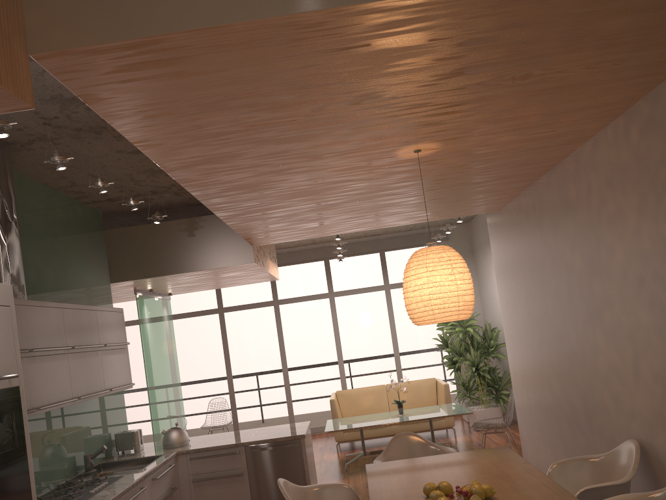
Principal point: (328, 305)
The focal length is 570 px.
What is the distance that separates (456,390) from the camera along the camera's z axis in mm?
9407

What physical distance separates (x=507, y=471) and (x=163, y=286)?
490 cm

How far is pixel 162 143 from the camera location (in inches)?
108

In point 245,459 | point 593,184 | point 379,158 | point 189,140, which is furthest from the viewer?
point 245,459

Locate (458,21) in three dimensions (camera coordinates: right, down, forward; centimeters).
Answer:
(45, -98, 197)

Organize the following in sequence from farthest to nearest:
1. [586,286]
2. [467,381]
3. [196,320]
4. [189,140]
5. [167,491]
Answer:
[196,320] > [467,381] > [167,491] > [586,286] > [189,140]

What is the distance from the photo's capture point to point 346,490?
412 centimetres

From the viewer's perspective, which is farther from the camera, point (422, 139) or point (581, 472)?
point (581, 472)

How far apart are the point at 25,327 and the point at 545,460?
4658 mm

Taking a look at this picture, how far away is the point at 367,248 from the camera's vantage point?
34.1 ft

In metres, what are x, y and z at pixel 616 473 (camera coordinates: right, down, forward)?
(1.86, 1.09, 3.72)

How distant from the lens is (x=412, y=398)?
356 inches

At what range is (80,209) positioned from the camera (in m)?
5.62

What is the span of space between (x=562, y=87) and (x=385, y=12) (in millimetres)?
1273

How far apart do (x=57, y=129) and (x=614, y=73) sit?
3.38 meters

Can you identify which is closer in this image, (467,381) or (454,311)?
(454,311)

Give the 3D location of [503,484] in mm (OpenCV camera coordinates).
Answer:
(985, 1008, 3248)

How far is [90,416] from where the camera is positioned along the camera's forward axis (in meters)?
5.24

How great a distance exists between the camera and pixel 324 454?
849 centimetres

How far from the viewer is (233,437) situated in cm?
565

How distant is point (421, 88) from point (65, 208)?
3998 mm

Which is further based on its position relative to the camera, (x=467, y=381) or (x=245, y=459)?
(x=467, y=381)

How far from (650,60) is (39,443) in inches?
180
